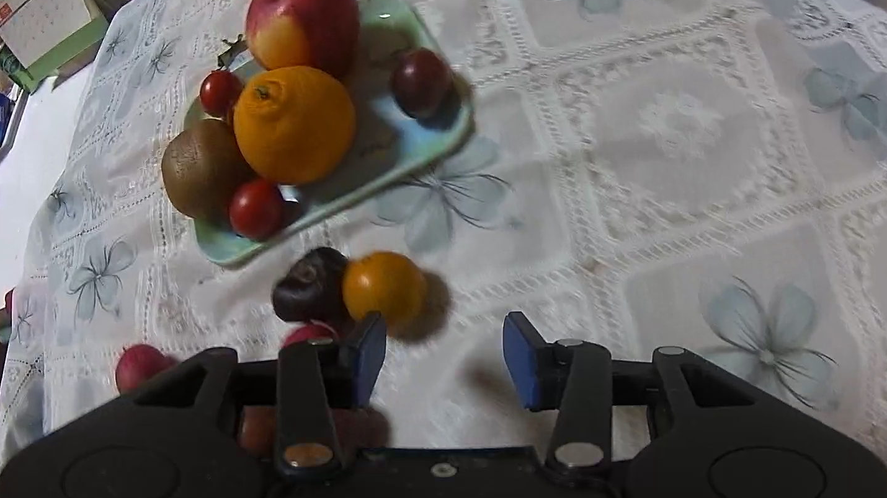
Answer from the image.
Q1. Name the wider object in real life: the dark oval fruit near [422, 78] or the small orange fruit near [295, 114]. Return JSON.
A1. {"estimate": "small orange fruit"}

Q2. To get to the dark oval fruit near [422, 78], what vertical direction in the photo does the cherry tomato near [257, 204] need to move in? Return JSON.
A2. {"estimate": "up"}

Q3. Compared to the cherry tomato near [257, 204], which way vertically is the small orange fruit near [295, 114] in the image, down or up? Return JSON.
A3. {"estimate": "up"}

